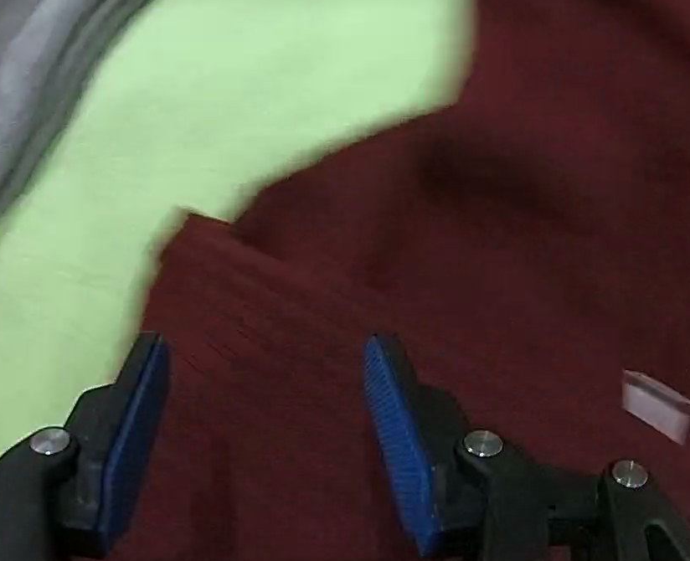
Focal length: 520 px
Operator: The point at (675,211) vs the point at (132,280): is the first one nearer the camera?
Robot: yes
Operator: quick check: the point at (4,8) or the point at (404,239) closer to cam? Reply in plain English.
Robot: It looks like the point at (404,239) is nearer.
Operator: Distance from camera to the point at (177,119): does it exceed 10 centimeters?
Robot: yes
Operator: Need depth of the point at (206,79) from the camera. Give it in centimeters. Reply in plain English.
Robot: Estimated at 31.9 centimeters.
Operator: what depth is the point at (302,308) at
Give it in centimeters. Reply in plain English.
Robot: Roughly 18.0 centimeters.
